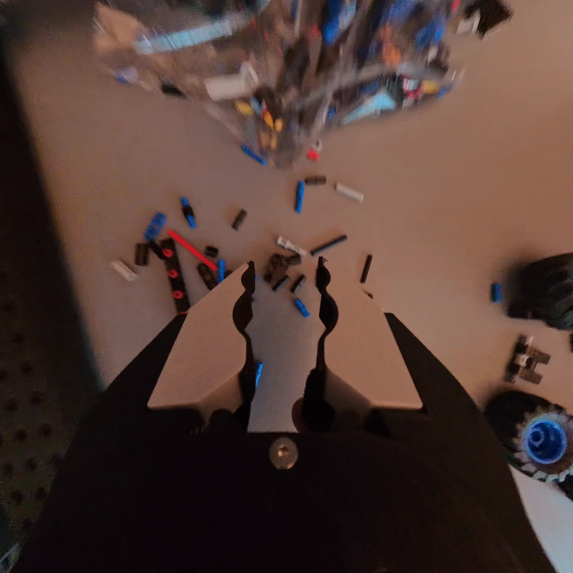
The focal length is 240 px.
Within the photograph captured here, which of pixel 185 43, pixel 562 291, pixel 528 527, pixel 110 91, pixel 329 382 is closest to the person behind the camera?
pixel 528 527

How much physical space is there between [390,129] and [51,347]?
301mm

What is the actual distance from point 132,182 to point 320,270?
0.551 feet

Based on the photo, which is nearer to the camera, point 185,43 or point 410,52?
point 185,43

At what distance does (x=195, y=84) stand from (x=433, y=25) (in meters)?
0.186

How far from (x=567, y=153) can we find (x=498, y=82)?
0.085 meters

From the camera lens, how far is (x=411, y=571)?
0.119 feet

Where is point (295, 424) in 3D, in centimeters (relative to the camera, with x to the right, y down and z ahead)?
(0.7, 10.3, 17.9)

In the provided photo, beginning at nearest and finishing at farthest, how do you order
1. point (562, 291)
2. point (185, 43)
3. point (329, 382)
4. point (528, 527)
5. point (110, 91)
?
point (528, 527)
point (329, 382)
point (185, 43)
point (562, 291)
point (110, 91)

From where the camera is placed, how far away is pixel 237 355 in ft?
0.247

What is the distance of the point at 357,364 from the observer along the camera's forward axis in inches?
2.88

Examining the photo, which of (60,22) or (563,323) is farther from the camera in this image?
(60,22)

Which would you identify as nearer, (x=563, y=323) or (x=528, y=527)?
(x=528, y=527)

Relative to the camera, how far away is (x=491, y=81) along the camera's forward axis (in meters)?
0.207

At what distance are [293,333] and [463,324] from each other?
0.137m

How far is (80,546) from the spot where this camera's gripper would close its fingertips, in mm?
132

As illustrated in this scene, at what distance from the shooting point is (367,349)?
78 millimetres

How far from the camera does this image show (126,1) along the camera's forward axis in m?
0.195

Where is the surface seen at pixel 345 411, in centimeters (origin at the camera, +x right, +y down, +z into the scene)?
(1.5, 3.2, 6.0)

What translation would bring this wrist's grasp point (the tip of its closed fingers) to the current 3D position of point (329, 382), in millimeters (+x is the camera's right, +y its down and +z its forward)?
(12, 43, -82)

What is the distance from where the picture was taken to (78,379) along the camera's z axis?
0.167 meters

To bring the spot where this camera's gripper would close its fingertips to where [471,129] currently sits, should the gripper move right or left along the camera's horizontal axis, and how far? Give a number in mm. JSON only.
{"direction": "right", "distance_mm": 157}

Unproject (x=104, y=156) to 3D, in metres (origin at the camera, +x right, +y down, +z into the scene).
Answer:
(-0.143, -0.102, 0.188)

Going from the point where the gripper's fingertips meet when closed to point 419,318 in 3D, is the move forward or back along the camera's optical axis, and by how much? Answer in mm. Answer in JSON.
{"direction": "forward", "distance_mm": 40}

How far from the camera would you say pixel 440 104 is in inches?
8.03

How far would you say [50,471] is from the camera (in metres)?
0.161

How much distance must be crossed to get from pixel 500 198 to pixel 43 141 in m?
0.370
